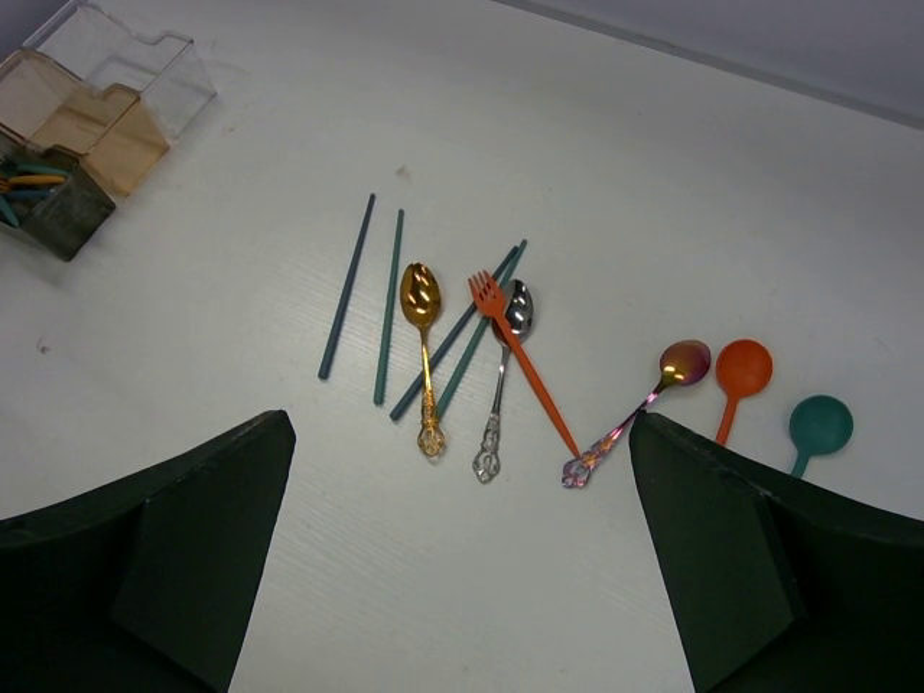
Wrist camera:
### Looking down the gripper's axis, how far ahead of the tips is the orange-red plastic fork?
Something like 26.3 cm.

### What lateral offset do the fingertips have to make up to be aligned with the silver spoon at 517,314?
For the silver spoon at 517,314: 4.7 cm right.

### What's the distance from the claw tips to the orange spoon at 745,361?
36.1 cm, roughly.

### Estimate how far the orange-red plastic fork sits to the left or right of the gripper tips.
2.2 cm right.

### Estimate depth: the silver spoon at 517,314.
Approximately 46.0 cm.

